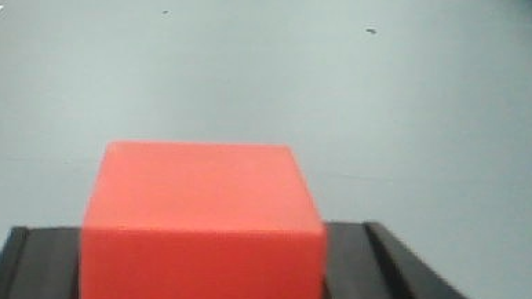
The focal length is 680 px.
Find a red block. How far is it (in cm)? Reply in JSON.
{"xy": [204, 236], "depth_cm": 10.3}
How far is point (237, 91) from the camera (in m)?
1.938
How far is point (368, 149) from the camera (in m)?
1.661
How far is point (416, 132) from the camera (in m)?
1.700
